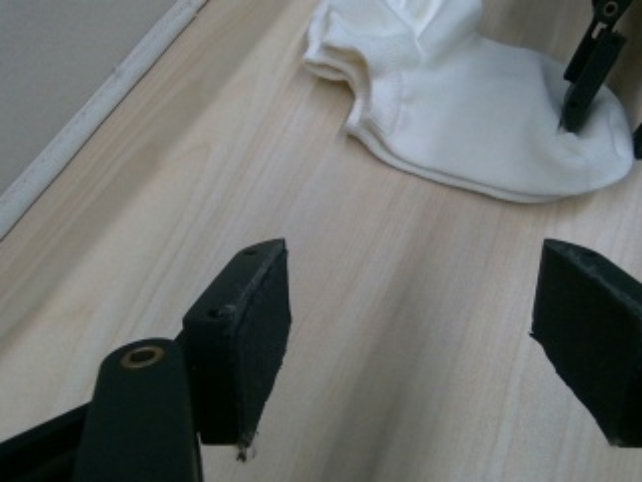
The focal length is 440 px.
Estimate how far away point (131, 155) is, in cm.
18.8
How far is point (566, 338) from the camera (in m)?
0.089
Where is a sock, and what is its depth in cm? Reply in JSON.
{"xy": [472, 99], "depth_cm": 20.9}
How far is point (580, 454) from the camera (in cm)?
15.3
